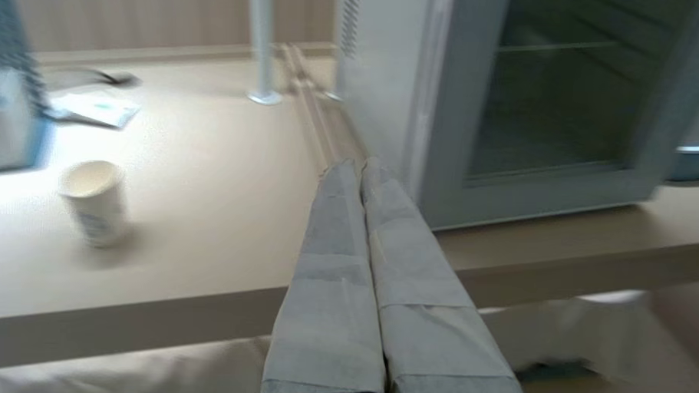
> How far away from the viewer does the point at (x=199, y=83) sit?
~100.4 centimetres
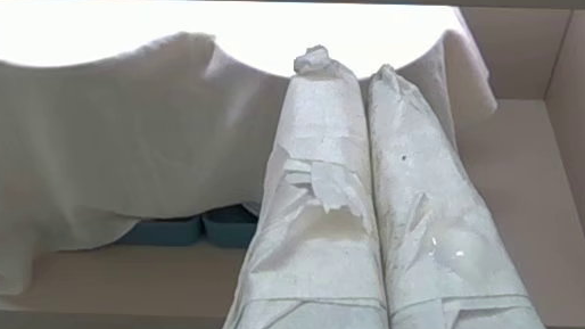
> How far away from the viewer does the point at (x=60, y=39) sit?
~68.0 centimetres
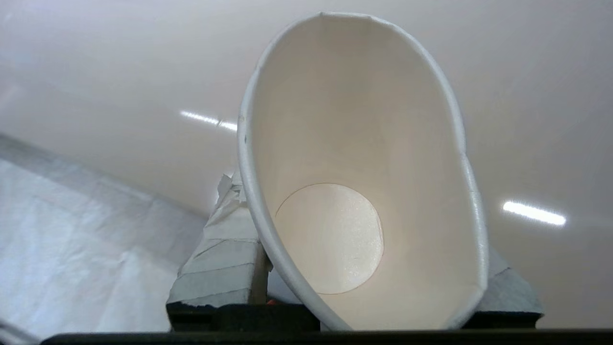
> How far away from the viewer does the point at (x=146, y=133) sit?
~34.9 centimetres
